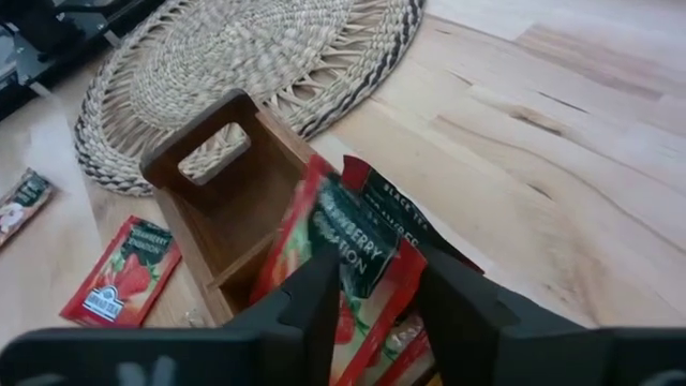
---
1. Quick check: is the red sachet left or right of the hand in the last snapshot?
Left
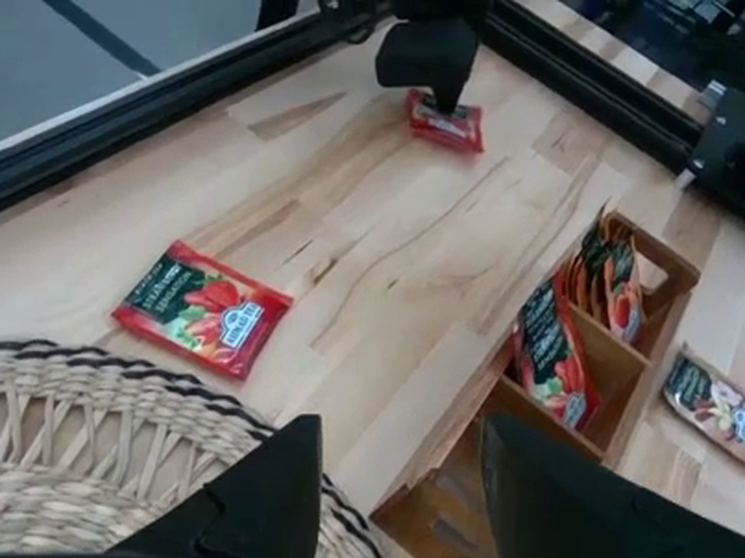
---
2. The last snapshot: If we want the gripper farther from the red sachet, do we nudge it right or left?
Right
